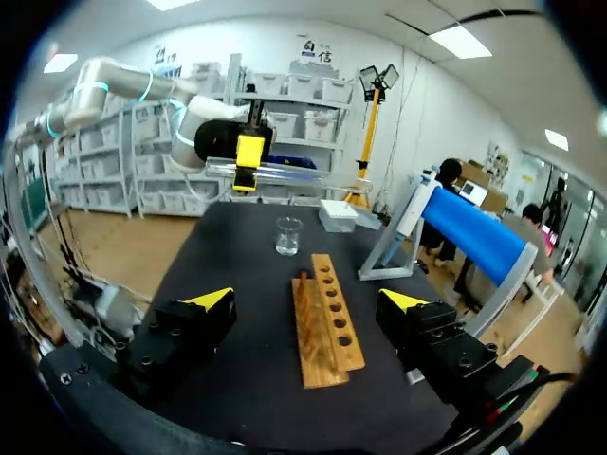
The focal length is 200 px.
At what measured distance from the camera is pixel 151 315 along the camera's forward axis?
0.265 metres

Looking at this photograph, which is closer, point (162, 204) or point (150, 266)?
point (150, 266)

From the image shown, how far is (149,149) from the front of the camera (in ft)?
6.256

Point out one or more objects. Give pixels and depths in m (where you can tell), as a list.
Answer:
- beaker [286,236]
- held tube [295,172]
- small white box [339,214]: 0.648 m
- rack [327,318]: 0.263 m

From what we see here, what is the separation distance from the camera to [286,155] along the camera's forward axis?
7.679 feet

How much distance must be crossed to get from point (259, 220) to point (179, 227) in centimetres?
170.5

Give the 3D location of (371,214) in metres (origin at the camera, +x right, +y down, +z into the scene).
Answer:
(0.248, -0.027, 0.754)

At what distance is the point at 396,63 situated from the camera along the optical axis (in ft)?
6.114

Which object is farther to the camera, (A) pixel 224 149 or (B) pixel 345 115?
(B) pixel 345 115

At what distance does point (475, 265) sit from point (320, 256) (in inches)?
49.06

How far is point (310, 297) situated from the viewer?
0.332 metres

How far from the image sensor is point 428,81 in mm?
1991

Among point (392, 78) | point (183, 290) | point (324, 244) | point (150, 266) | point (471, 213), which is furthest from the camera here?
point (392, 78)

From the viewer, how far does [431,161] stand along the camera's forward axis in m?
2.585

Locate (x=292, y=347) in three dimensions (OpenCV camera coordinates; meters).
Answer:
(-0.025, 0.211, 0.288)

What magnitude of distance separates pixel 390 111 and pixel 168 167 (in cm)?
276.3

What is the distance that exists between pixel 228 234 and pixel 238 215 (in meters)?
0.134

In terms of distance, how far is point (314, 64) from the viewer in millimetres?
1848
